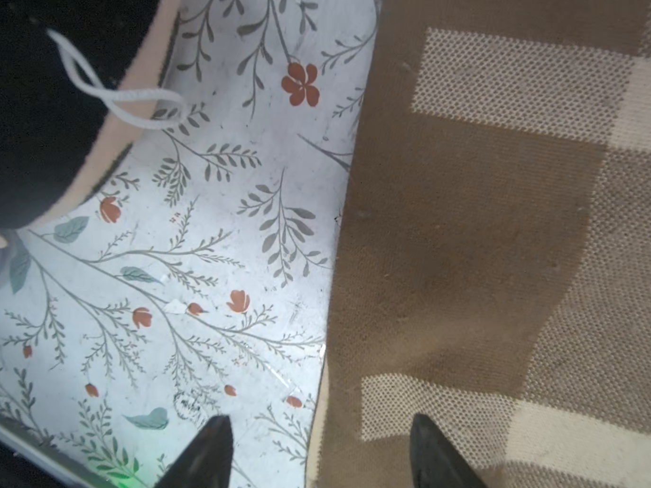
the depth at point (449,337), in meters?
0.155 meters
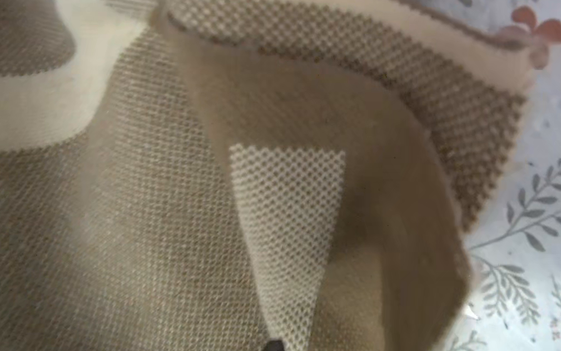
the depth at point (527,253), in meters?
0.113 meters
